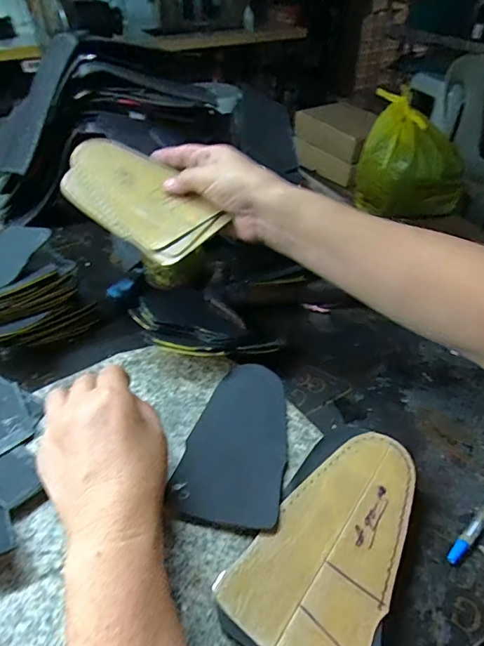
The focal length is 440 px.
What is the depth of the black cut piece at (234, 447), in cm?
35.2
